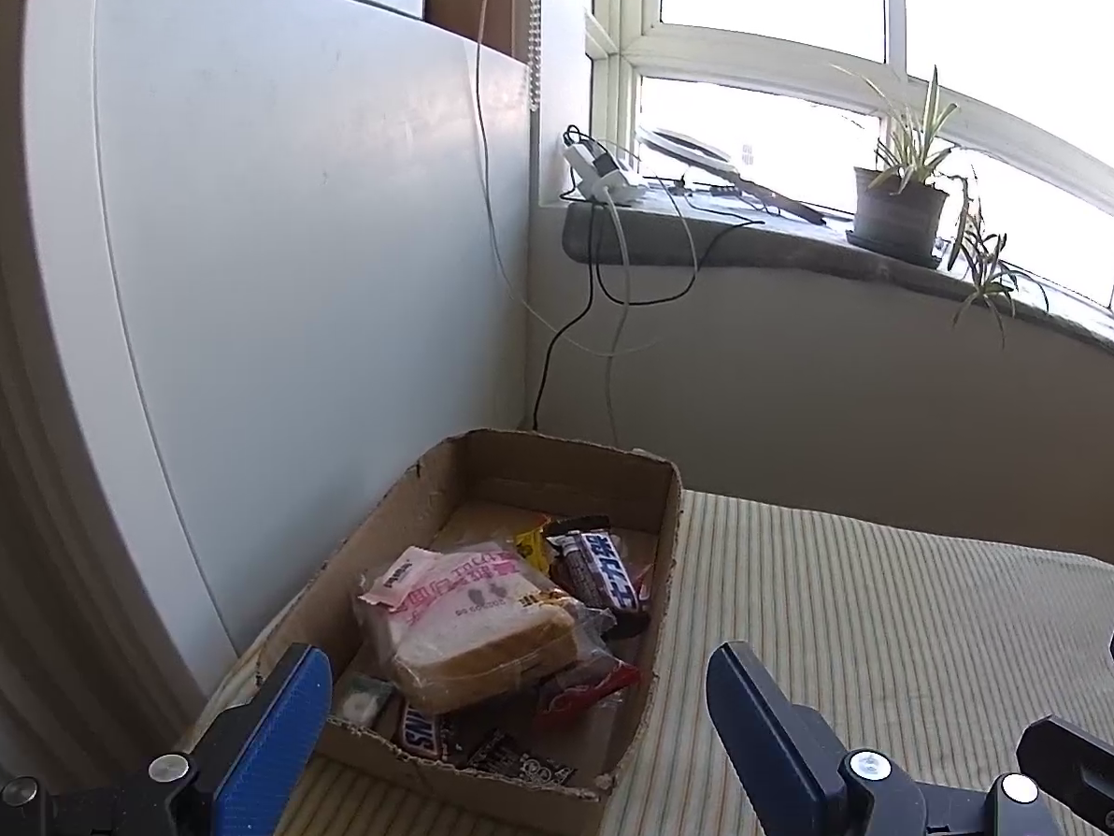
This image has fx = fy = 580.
The width across the bagged sliced bread near (x=474, y=632) works out to 3in.
Seen from the camera, the dark blue candy bar near (x=605, y=574) lies at a depth of 12in.
A string stretched from the white cabinet near (x=297, y=247) to the potted plant near (x=898, y=195) would measure 28in.
